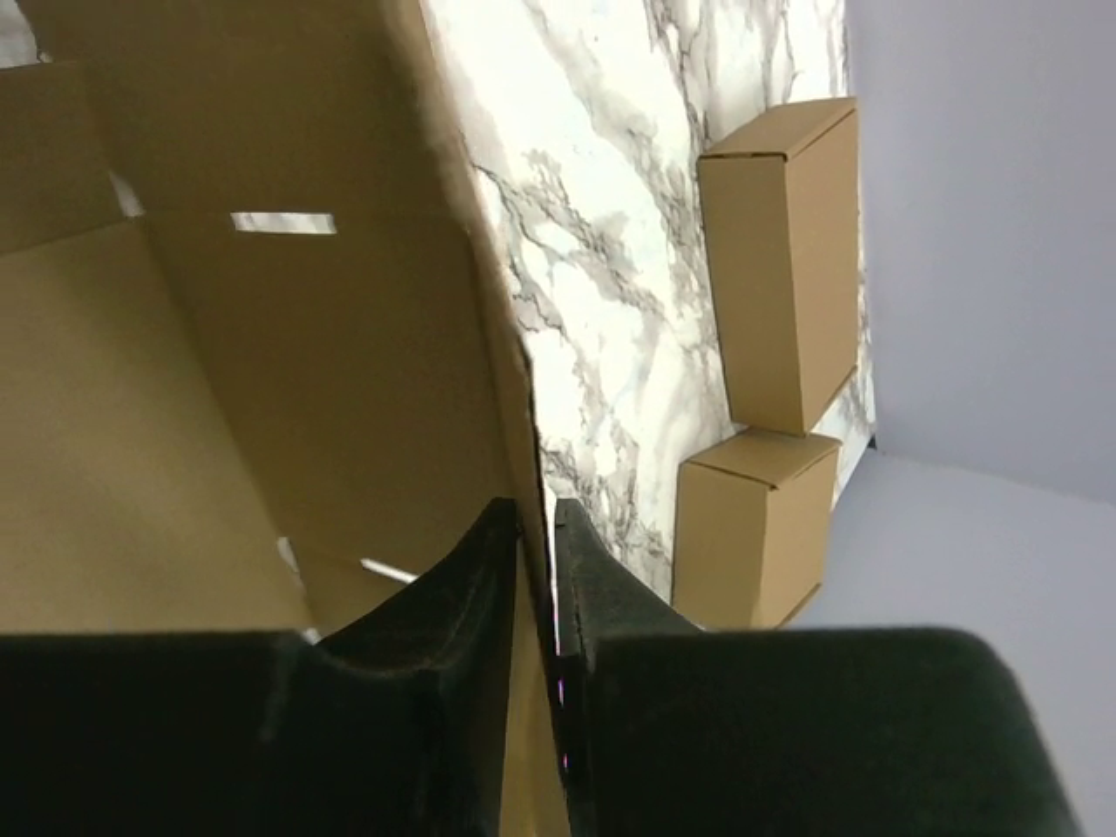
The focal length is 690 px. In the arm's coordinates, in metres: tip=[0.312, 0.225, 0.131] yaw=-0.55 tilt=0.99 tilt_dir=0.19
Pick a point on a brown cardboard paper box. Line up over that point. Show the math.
Brown cardboard paper box: at (222, 387)
Going straight down, the gripper lands at: (451, 483)
Error right in the picture ≈ -0.023 m
Error up in the picture ≈ 0.018 m
Picture right, in the arm's axes = (cos(yaw), sin(yaw)) = (cos(-0.55), sin(-0.55)) = (0.853, -0.523)
Picture up, in the arm's axes = (-sin(yaw), cos(yaw)) = (0.523, 0.853)
Move = error right × picture right + error up × picture up = -0.023 × (0.853, -0.523) + 0.018 × (0.523, 0.853) = (-0.010, 0.027) m
Target = tip + move = (0.312, 0.225) + (-0.010, 0.027) = (0.302, 0.252) m
Length of the move = √((-0.010)² + 0.027²) = 0.029 m
Lined up before moving (within 0.02 m)? 0.029 ≥ 0.02, so no
